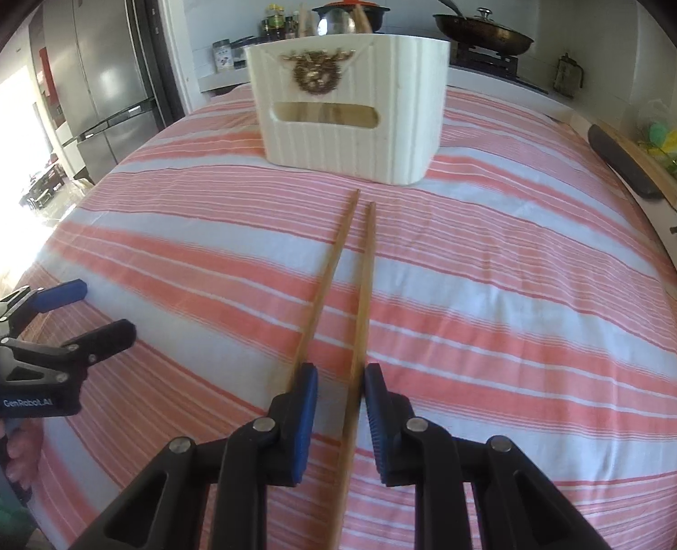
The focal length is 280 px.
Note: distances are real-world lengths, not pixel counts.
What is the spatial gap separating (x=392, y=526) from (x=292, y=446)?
68 mm

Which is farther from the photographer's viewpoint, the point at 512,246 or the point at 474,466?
the point at 512,246

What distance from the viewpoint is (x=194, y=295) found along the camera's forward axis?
6.23 inches

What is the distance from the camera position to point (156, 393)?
11.7 centimetres

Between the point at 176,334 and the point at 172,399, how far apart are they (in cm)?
4.0

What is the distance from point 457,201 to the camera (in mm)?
203

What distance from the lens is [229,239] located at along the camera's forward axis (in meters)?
0.189

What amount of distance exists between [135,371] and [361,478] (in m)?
0.138

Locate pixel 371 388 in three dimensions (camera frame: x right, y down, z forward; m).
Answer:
(0.012, 0.042, 0.096)

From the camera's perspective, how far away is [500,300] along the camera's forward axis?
0.144 meters

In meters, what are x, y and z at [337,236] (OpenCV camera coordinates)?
(-0.001, -0.026, 0.183)

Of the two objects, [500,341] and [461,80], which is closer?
[500,341]

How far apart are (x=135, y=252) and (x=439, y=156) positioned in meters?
0.299

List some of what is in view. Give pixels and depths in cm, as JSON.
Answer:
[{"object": "gold deer badge", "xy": [317, 72], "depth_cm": 16.5}]

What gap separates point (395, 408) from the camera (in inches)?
3.23

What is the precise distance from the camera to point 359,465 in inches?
3.79

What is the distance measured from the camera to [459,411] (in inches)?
4.25

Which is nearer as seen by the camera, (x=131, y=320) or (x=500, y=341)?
(x=500, y=341)
